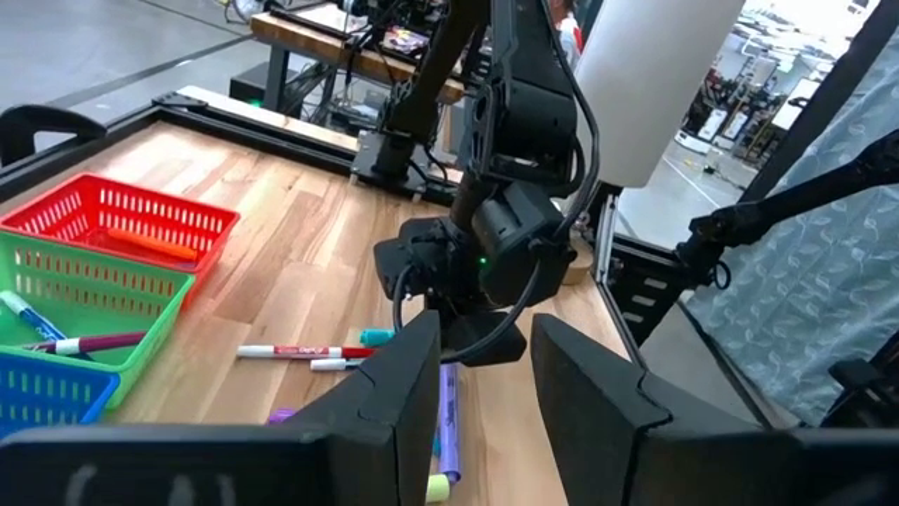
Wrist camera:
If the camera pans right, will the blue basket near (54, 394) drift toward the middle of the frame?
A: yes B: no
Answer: B
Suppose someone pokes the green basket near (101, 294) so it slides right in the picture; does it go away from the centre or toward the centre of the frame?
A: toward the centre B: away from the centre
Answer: A
